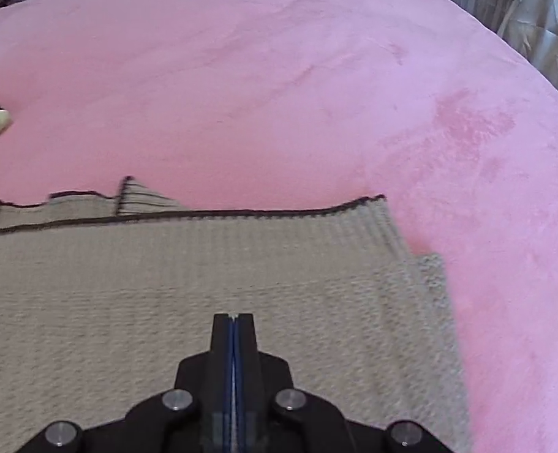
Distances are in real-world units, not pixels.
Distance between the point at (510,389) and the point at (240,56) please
Straight line: 443 millimetres.

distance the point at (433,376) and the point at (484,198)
I'd say 160 millimetres.

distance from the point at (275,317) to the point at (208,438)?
Around 136 millimetres.

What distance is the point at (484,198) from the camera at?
It's 270 millimetres away.

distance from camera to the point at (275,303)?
Depth: 210 millimetres.

